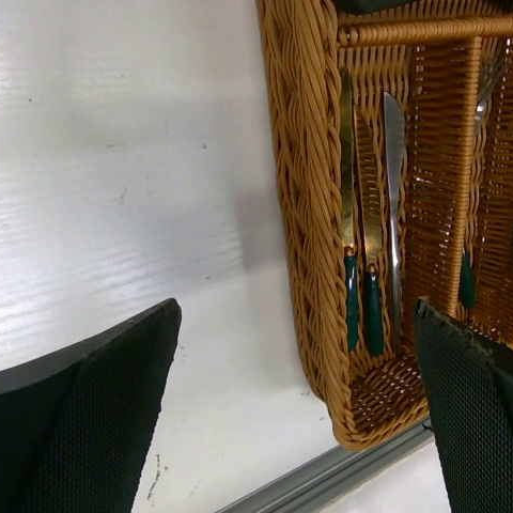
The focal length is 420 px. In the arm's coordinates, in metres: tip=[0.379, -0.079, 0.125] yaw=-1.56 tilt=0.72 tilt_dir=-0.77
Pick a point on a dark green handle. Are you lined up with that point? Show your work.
Dark green handle: pixel (373, 315)
Going straight down, the gripper lands at: (198, 225)
Error right in the picture: about 0.120 m
Error up in the picture: about -0.087 m
Picture right, in the arm's axes = (cos(yaw), sin(yaw)) = (cos(-1.56), sin(-1.56)) = (0.011, -1.000)
Picture up, in the arm's axes = (-sin(yaw), cos(yaw)) = (1.000, 0.011)
Move = error right * picture right + error up * picture up = 0.120 * (0.011, -1.000) + (-0.087) * (1.000, 0.011) = (-0.086, -0.121) m
Goal = tip + move = (0.379, -0.079) + (-0.086, -0.121) = (0.293, -0.200) m
Length of the move = sqrt((-0.086)^2 + (-0.121)^2) = 0.148 m
Lined up (within 0.02 m)? 0.148 >= 0.02, so no
